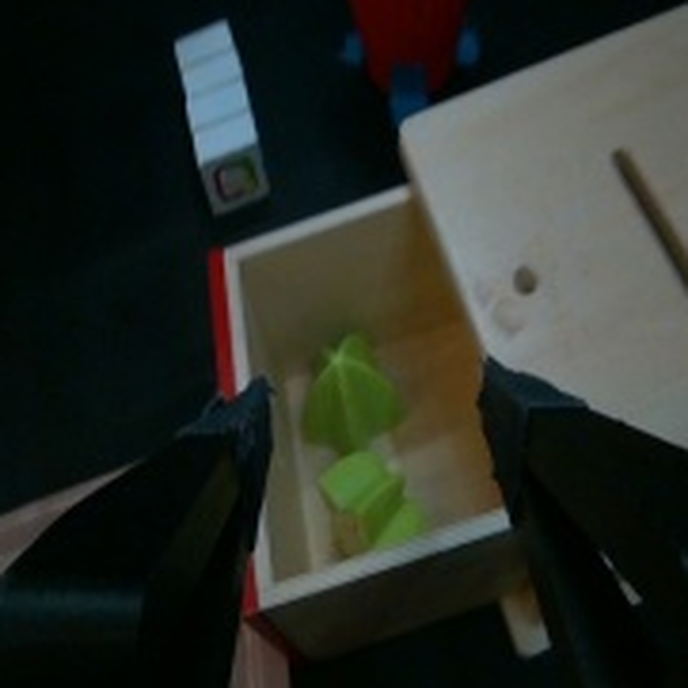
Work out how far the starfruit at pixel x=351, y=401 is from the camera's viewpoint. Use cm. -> 29.0 centimeters.
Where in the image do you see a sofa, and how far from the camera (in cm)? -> Not in frame.
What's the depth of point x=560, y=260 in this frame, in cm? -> 23.0 centimeters.
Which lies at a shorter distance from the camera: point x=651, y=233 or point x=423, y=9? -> Point x=651, y=233.
